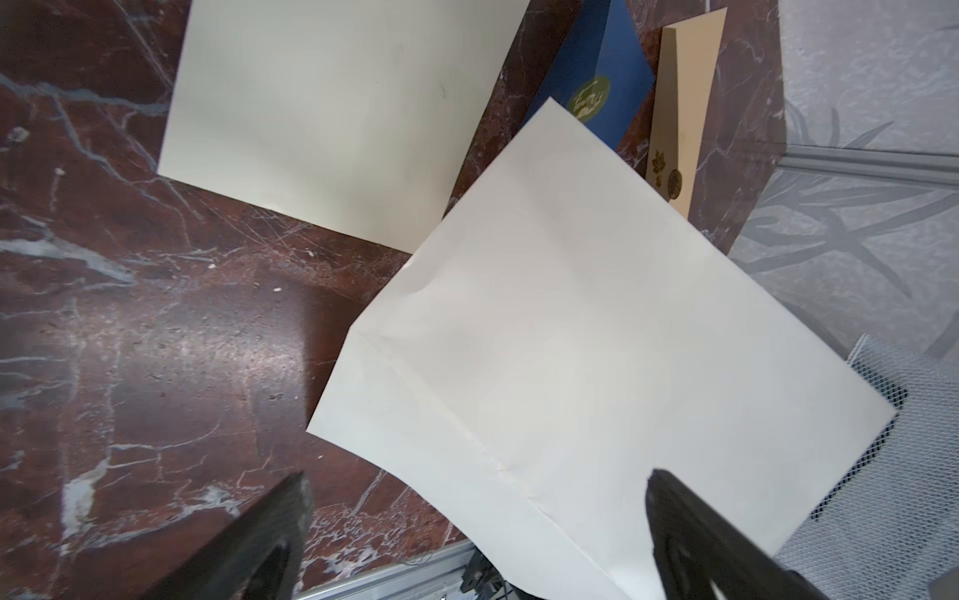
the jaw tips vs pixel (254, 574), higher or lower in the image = higher
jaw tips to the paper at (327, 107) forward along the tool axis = 128 mm
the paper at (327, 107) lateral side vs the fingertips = left
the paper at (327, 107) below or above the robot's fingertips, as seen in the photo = above
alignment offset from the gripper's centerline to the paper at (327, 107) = left by 75 mm and up by 92 mm
